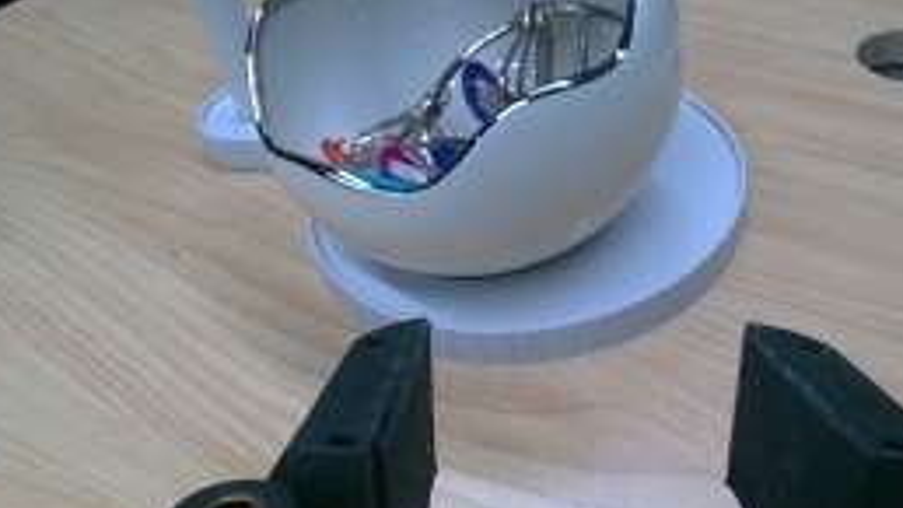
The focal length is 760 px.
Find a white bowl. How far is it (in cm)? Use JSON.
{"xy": [369, 29], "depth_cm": 27.7}
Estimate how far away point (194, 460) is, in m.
0.24
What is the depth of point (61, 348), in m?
0.28
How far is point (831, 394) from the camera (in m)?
0.08
